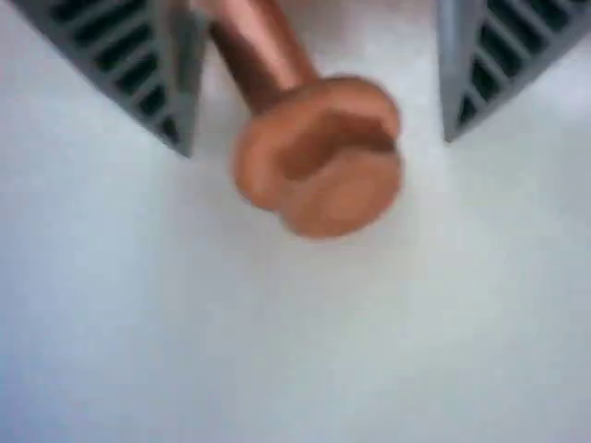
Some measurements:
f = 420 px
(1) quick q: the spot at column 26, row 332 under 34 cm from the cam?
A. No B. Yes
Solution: B
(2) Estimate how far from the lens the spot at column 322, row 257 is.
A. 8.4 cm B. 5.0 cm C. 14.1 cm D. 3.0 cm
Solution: C
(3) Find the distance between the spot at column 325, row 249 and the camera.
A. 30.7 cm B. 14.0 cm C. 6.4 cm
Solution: B
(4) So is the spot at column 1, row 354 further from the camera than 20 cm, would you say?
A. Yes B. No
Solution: B
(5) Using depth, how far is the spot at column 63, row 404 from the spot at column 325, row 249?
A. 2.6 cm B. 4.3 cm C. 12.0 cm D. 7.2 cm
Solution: C
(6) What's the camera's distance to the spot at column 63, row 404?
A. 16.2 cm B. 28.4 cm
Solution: A
